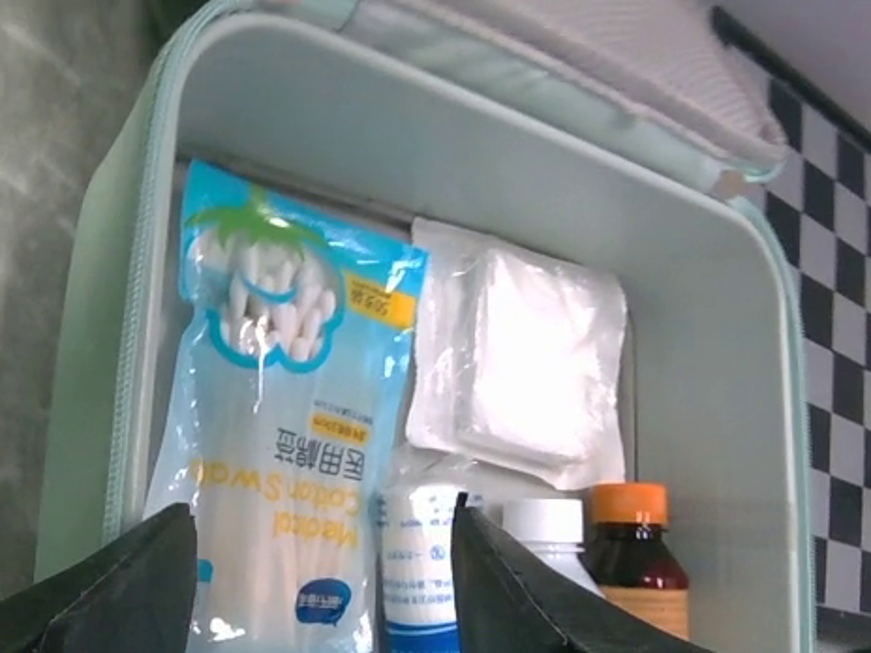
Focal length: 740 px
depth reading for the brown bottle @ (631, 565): 11.2 inches
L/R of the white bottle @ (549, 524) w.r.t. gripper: right
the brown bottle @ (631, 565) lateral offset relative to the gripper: 4.5 inches right
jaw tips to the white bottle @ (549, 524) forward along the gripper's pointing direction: 2.5 inches
